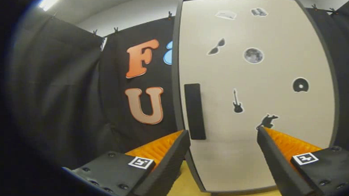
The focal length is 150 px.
Depth reading at the dark vertical handle at (195, 111) (mm)? Tell me briefly. About 292 millimetres from the camera.
From where this photo was taken, how far away is the cabinet door at (256, 93) (mm)? Tell me briefly. 260 millimetres from the camera.
Where along the depth axis is the surface at (225, 44), counting from the camera (mm)? Answer in a sentence. The camera is 279 millimetres from the surface at (225, 44).
is the surface at (247, 85) further away than 600 millimetres from cam
Write 1 for yes and 0 for no. 0
Are the camera and the surface at (293, 174) less than 40 millimetres apart? Write 1 for yes and 0 for no. 0
Camera-to-surface at (250, 40) range (mm)? Answer in a sentence. That's 260 millimetres.
Estimate the real-world distance between the dark vertical handle at (195, 111) and the cabinet door at (256, 93). (in mm) Tell me briefly. Estimated: 132 millimetres.
